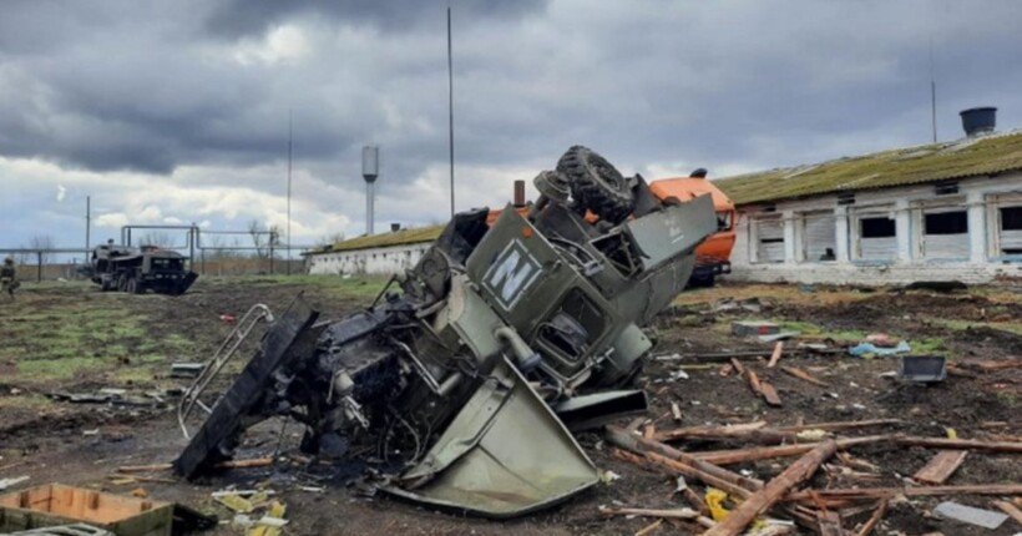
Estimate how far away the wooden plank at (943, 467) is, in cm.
552.3
